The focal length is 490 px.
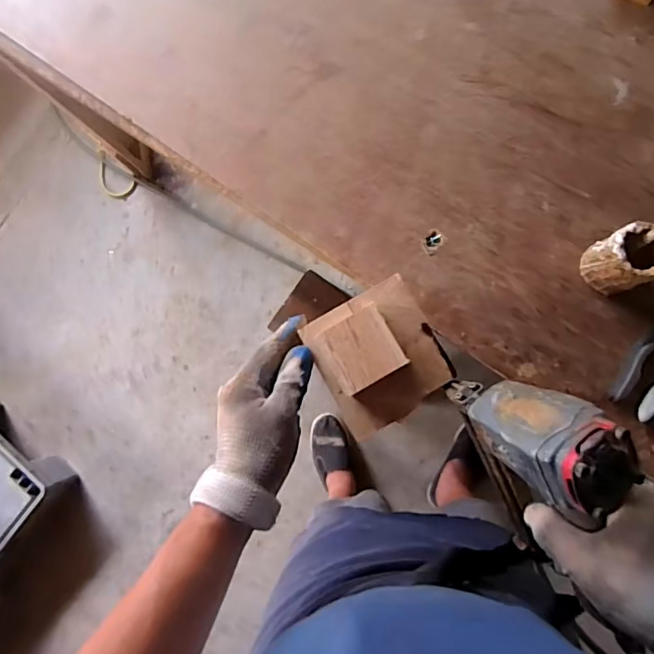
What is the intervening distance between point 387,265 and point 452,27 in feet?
1.119

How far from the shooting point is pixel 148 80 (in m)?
0.680

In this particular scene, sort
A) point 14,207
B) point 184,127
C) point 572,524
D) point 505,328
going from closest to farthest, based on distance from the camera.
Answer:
point 572,524, point 505,328, point 184,127, point 14,207

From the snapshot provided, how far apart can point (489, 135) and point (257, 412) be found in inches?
18.11

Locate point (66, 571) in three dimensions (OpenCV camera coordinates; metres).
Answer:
(-0.641, 0.592, 1.287)

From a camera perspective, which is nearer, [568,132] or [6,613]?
[568,132]

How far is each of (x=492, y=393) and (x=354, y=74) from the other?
18.76 inches

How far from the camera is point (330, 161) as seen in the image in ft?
2.069

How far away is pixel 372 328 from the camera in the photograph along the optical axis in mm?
421

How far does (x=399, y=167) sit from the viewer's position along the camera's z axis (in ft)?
2.040

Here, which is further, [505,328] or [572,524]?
[505,328]

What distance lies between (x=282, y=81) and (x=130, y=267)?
0.918 metres

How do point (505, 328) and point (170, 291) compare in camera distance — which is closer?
point (505, 328)

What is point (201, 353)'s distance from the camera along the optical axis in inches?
53.31

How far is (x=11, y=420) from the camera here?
139.5 centimetres

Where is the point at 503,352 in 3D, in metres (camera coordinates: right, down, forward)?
(0.215, 0.027, 0.591)

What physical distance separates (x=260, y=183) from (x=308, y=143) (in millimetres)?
83

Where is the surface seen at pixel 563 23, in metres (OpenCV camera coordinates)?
(0.313, -0.403, 0.603)

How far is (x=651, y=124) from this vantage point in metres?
0.584

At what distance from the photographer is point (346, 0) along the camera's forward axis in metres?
0.639

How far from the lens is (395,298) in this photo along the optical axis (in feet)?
1.469

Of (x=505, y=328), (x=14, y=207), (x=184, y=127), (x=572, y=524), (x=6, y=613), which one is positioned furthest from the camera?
(x=14, y=207)

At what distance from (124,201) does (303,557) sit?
117.2 centimetres
